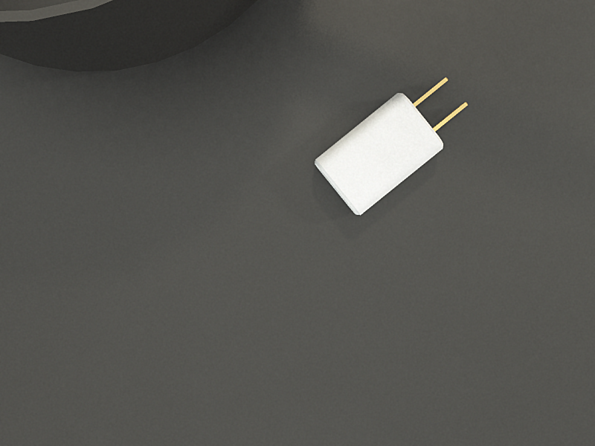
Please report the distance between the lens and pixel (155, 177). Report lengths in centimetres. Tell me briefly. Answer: It's roughly 36 centimeters from the lens.
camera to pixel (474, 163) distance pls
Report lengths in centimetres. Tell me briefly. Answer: Close to 36 centimeters.
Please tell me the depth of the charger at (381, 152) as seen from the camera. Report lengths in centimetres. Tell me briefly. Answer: It's about 34 centimeters away.
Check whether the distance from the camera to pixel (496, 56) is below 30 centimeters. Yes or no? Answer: no
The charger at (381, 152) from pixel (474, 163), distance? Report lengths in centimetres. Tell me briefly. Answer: Somewhere around 4 centimeters.
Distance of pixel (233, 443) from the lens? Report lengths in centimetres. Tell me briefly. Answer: I'd say 36 centimeters.
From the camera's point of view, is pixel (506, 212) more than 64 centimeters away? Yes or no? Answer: no
